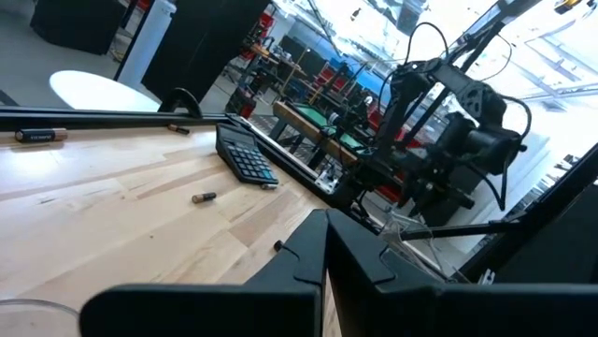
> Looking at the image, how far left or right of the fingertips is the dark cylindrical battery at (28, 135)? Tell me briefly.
For the dark cylindrical battery at (28, 135): 311 mm to the left.
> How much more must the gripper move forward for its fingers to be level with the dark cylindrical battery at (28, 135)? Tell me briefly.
Estimated 225 mm.
